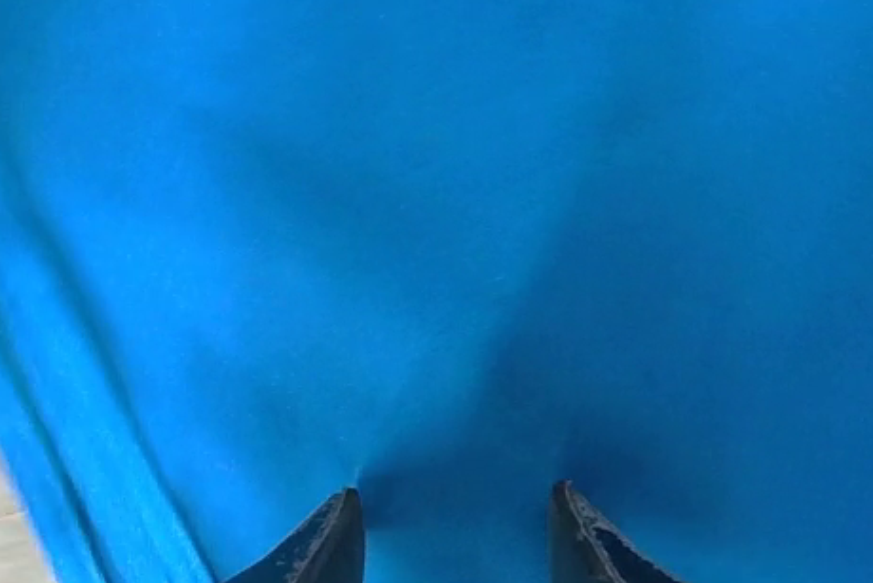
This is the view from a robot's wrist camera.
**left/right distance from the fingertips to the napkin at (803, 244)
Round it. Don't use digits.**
Right six centimetres

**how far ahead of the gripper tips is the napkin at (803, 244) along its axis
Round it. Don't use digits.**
Two centimetres

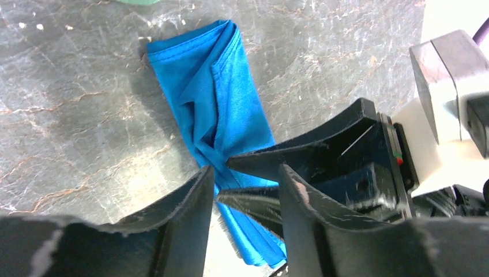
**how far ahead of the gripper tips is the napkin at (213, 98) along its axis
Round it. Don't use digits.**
Seven centimetres

